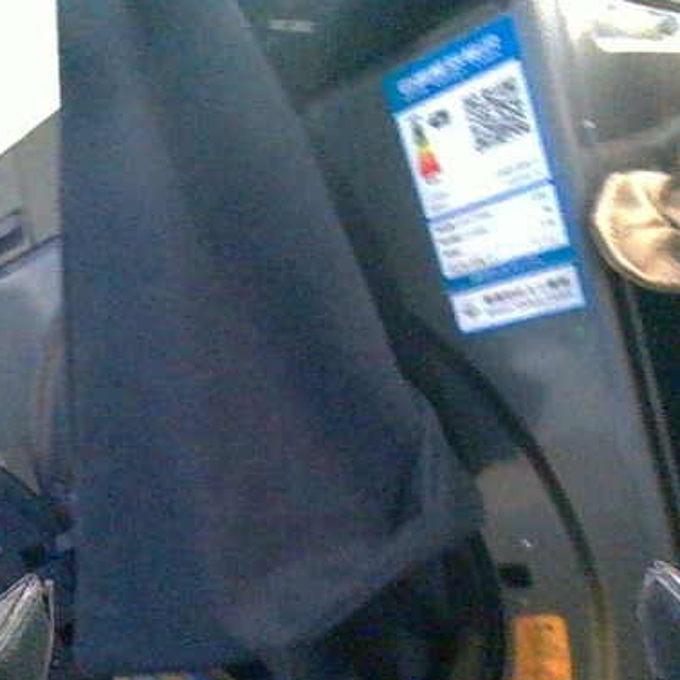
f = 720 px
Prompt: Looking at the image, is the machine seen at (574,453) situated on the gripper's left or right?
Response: right

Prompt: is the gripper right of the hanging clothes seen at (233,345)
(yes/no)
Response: yes

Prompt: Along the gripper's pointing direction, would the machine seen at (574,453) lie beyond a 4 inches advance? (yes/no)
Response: yes

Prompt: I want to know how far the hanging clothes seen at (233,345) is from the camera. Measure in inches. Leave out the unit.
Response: 11.6

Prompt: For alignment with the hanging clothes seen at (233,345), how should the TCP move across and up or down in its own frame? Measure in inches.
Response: left: 0.9; down: 2.0

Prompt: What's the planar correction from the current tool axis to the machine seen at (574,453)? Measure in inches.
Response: right: 5.6; down: 4.6

